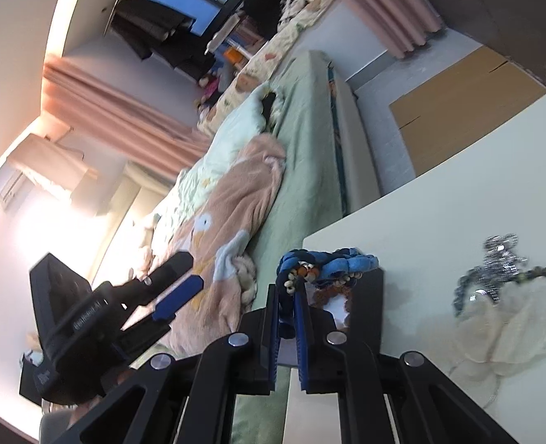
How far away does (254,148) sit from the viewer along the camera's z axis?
69.3cm

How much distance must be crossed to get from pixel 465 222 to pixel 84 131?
2.840 metres

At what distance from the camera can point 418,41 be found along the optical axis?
3.375 ft

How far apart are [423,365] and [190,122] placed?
94.44 inches

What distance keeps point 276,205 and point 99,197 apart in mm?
2246

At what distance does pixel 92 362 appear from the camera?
5.30 inches

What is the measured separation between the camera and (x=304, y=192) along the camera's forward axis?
20.43 inches

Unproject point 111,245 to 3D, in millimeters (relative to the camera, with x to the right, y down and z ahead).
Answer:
(-1480, 209, 1980)

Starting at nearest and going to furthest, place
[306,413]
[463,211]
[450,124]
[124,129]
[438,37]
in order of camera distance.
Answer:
[463,211]
[306,413]
[450,124]
[438,37]
[124,129]

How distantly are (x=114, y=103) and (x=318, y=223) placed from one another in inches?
84.20

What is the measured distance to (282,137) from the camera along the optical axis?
0.769m

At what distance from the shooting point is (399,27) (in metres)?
1.003

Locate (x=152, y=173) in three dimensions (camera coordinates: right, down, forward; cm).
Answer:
(-126.5, -50.4, 240.8)

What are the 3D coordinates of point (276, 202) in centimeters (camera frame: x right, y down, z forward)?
(0.8, -4.5, 57.6)

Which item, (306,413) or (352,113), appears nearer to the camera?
(306,413)

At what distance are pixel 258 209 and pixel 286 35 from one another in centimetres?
139.1

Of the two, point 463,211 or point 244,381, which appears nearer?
point 244,381

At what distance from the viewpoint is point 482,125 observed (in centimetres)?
62.3

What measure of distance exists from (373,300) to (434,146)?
2.809 feet

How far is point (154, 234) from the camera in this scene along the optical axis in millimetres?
1515

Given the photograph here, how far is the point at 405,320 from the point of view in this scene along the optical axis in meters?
0.207

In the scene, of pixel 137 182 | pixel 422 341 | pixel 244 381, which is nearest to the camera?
pixel 244 381
